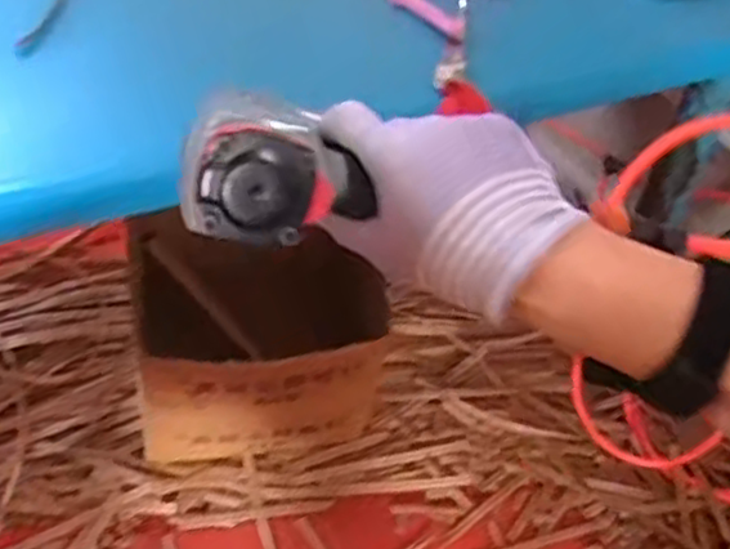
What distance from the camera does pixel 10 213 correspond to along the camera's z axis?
0.732 m

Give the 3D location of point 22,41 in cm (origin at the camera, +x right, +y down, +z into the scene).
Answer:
(-30.6, -20.8, 79.4)

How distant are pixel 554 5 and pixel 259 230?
74.9cm

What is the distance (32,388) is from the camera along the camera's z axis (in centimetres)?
106.8

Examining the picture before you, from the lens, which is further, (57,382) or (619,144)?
(619,144)

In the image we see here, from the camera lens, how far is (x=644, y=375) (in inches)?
15.18

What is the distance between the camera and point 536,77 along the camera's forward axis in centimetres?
107.9

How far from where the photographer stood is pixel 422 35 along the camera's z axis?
87.3 cm

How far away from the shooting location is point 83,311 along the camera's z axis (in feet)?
3.876

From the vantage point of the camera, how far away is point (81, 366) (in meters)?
1.121

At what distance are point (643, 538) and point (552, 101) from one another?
0.538 metres

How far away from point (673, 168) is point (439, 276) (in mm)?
813

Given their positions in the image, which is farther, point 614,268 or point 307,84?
point 307,84

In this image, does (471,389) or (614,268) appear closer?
(614,268)

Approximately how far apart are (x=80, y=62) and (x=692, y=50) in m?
0.690

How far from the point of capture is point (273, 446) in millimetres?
1115

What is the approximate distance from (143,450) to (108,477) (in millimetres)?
51

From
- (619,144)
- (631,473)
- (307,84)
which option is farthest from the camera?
(619,144)

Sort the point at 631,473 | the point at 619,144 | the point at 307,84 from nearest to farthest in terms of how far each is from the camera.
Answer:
the point at 307,84 → the point at 631,473 → the point at 619,144

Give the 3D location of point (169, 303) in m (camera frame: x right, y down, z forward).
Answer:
(-0.254, 0.038, 1.161)

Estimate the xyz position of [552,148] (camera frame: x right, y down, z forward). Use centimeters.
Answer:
(30.5, -20.4, 145.4)

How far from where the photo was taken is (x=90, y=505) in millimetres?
1068

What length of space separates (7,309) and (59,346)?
109 millimetres
